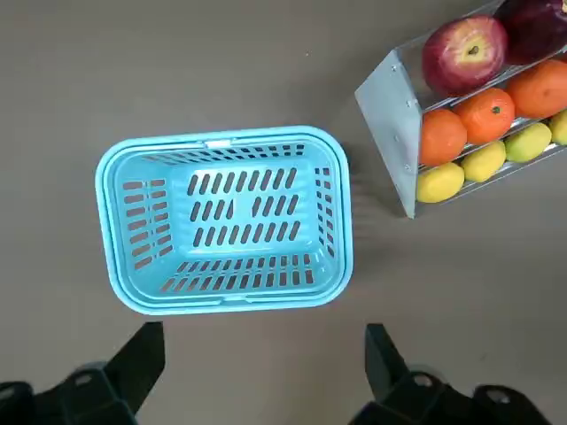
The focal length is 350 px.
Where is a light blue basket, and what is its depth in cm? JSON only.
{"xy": [229, 220], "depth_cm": 61.9}
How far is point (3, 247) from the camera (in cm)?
63.4
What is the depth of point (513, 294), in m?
0.63
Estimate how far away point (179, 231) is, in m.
0.62
